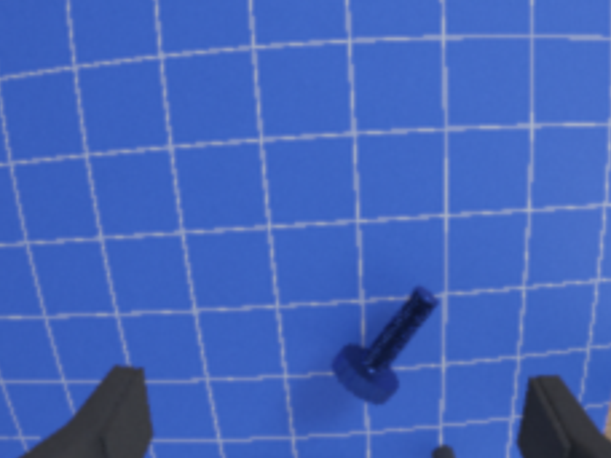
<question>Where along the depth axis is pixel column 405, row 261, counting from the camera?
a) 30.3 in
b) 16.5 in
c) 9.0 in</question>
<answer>b)</answer>
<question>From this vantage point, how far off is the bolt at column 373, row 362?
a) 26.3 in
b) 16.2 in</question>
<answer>b)</answer>
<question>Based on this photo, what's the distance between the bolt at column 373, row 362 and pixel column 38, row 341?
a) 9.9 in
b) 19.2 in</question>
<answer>a)</answer>
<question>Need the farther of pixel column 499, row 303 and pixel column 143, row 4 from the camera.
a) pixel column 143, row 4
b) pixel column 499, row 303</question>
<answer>b)</answer>
